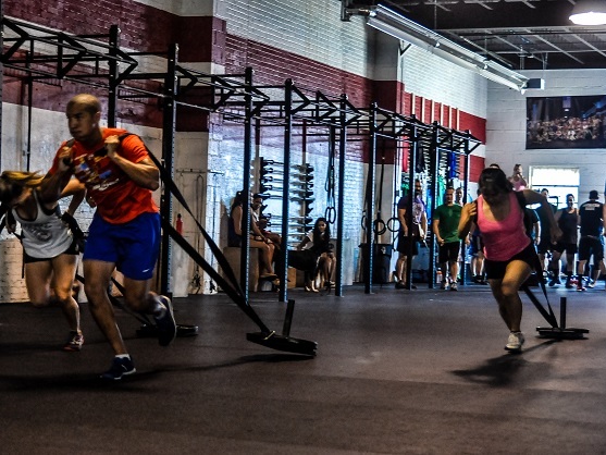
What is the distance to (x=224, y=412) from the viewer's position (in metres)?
5.87

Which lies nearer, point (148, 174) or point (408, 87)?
point (148, 174)

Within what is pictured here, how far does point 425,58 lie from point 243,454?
72.7ft

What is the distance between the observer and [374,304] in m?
15.3

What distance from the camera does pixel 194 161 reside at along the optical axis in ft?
56.0

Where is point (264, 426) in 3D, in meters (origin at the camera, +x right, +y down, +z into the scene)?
(-0.18, 0.94, 5.47)

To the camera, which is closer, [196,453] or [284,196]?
[196,453]

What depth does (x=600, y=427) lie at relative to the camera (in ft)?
18.7

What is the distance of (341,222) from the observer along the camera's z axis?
54.4ft

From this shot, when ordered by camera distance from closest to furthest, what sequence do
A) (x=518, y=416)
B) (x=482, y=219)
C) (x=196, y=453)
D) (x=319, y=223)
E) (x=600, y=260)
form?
(x=196, y=453) < (x=518, y=416) < (x=482, y=219) < (x=319, y=223) < (x=600, y=260)

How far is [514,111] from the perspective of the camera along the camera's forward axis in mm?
30773

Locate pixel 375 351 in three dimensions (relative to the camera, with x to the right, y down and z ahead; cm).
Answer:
(58, 97, 912)

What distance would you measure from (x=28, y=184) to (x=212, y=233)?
31.1 ft

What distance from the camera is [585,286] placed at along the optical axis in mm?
22149

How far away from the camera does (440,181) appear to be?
87.5 feet

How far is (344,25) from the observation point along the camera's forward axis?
73.1 feet

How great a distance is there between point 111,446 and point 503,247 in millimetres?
5119

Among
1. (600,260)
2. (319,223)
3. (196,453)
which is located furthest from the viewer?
(600,260)

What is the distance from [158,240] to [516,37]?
2156 centimetres

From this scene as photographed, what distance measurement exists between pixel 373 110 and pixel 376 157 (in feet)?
22.7

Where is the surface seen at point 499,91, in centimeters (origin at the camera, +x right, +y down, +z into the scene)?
(529, -364, 3102)

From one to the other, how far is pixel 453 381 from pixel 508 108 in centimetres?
2430

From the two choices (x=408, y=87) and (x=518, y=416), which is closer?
(x=518, y=416)
